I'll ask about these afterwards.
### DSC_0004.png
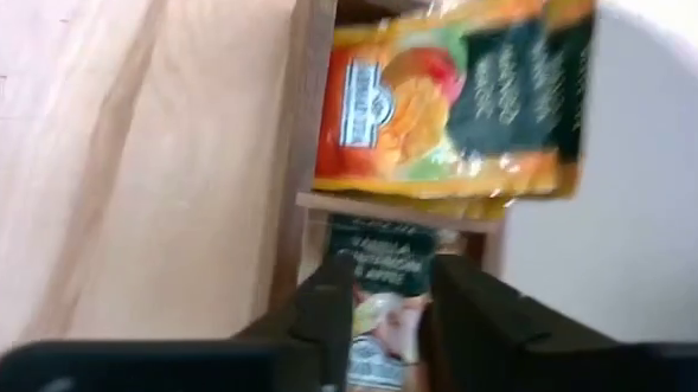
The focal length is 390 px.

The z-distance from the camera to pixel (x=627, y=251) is 22 cm.
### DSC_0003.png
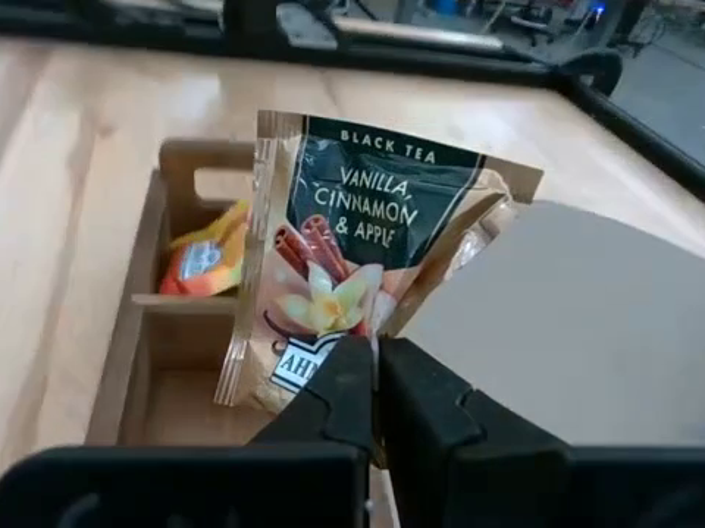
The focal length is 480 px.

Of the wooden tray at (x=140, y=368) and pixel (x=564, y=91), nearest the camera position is the wooden tray at (x=140, y=368).
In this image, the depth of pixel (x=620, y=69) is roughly 58 cm.
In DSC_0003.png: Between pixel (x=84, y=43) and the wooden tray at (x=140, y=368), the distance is 38 cm.
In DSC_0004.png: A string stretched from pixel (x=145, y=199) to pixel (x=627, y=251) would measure 25 cm.
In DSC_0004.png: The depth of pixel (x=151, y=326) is 14 cm.
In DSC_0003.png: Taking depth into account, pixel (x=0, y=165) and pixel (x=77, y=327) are 14 cm apart.
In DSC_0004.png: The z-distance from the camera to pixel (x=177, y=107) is 14 cm.
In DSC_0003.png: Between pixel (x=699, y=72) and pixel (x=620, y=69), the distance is 411 cm.
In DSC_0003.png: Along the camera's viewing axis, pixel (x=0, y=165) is 26 cm out.
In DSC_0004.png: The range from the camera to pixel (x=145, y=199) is 14 cm.
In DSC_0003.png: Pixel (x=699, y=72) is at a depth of 375 cm.
